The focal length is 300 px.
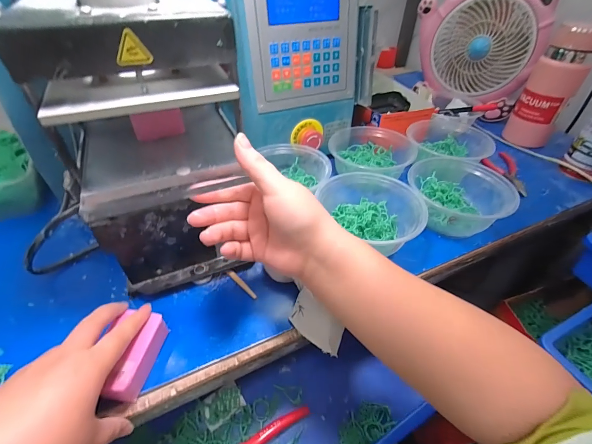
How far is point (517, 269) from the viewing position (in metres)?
0.81

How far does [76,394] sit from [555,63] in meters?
0.78

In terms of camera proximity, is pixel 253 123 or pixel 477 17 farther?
pixel 477 17

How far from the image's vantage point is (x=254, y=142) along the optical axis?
467mm

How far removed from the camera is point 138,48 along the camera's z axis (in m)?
0.20

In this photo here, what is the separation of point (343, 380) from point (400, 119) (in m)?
0.43

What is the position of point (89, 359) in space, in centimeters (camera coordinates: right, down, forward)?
(-15.3, 10.2, 22.3)

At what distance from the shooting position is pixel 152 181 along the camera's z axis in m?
0.25

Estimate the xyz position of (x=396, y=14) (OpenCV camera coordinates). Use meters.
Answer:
(0.293, -0.601, 0.872)

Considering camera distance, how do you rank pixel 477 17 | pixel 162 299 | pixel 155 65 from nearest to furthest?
pixel 155 65, pixel 162 299, pixel 477 17

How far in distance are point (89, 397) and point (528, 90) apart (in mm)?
758

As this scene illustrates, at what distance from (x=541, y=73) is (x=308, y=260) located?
60.4cm

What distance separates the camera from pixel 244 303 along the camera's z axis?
13.30 inches

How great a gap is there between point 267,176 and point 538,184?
511 mm

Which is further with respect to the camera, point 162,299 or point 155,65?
point 162,299

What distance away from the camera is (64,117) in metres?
0.20

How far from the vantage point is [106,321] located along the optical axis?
10.54 inches

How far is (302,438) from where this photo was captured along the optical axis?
36.7 centimetres

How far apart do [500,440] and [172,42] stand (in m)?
0.36

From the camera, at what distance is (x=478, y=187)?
17.89 inches

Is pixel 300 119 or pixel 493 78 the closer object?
pixel 300 119

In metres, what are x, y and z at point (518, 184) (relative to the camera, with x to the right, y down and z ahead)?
(0.364, -0.062, 0.492)

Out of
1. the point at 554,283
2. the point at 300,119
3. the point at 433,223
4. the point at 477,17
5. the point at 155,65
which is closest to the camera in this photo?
the point at 155,65
